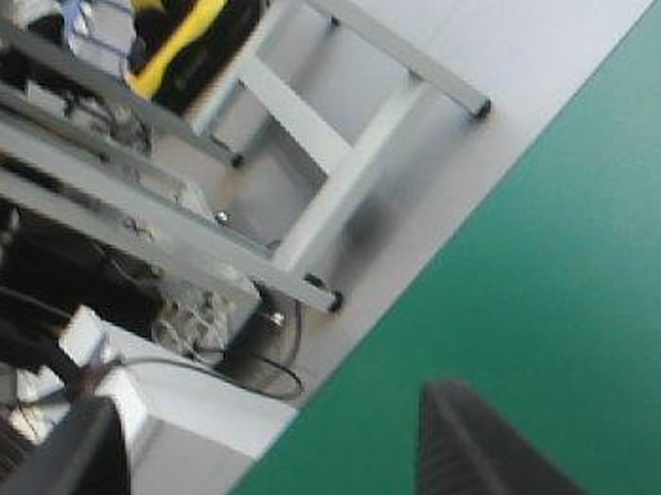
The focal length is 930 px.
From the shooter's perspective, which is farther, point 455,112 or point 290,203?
point 290,203

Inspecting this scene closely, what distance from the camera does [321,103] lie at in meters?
2.53

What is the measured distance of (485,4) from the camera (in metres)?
2.13

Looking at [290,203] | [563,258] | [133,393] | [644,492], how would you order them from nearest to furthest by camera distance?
[644,492], [563,258], [133,393], [290,203]

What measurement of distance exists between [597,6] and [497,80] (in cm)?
24.3

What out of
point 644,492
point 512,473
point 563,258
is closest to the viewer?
point 512,473

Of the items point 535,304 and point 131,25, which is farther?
point 131,25

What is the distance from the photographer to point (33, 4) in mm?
3419

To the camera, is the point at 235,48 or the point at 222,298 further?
the point at 235,48

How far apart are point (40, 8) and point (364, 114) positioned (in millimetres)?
1716

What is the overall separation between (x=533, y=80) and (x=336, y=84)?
75.2cm

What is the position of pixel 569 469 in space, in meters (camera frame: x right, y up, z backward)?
(0.120, -0.112, -0.494)

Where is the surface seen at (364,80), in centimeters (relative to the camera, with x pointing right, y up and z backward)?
(8.8, 43.2, -241.6)

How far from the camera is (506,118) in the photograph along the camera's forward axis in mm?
1891

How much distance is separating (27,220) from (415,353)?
5.291ft

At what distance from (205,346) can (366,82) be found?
0.80 metres

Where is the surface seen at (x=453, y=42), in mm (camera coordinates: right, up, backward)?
(281, 471, -2162)

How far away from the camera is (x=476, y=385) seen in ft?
1.87

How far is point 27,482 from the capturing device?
92 mm

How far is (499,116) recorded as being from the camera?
1909mm

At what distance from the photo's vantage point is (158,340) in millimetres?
2178

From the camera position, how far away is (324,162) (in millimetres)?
2072

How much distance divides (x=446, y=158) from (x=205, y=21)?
1.42m
